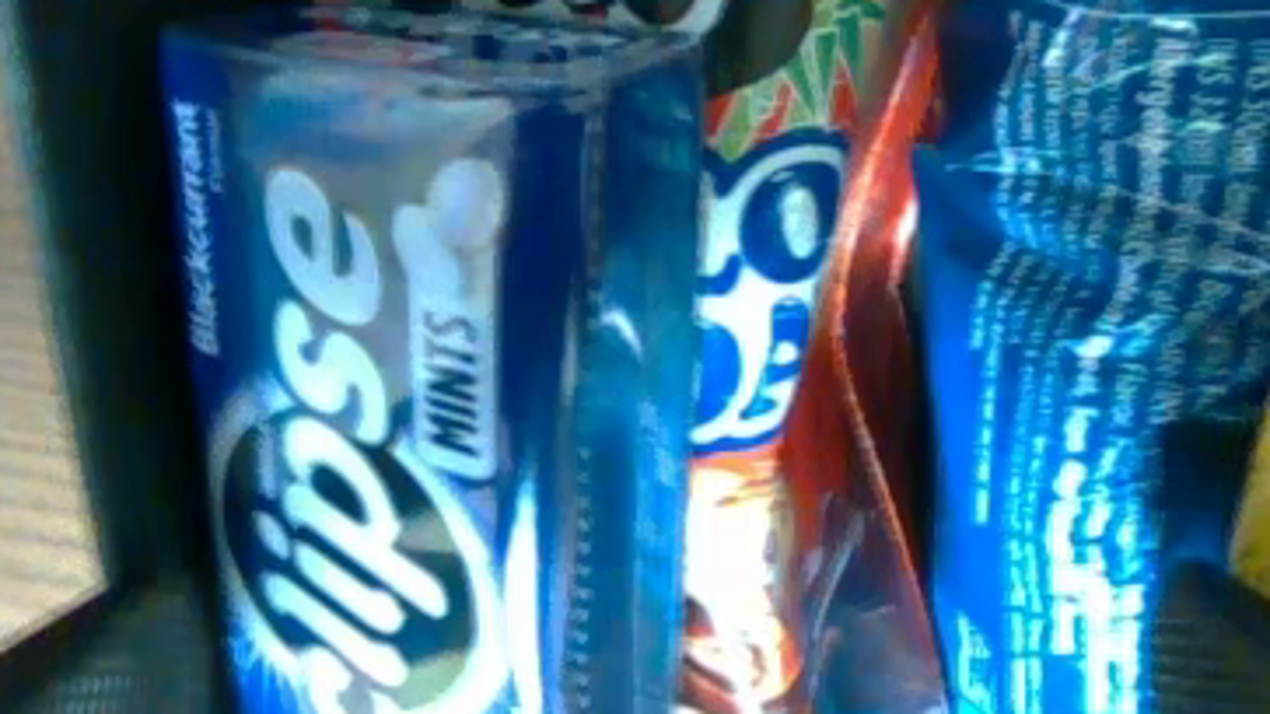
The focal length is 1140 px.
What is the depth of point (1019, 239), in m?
0.09
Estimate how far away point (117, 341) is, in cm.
8.3
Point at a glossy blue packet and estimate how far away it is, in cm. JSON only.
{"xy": [439, 159], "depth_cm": 6.7}
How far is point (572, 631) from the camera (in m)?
0.08
